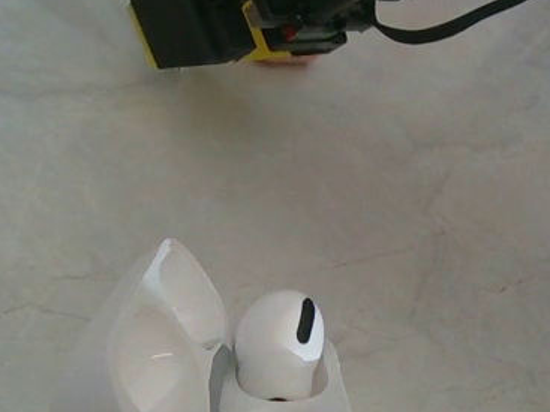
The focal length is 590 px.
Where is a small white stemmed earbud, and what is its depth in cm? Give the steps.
Location: (280, 336)
Edges: (234, 345), (322, 345)
Span in the image = 322 − 234 = 88 px
Real span ≈ 1.5 cm
Depth = focal length × real span ÷ span in the image = 590 × 1.5 ÷ 88 = 10.1 cm
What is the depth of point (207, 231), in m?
0.29
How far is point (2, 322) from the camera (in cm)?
22.3
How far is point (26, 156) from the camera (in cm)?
26.8
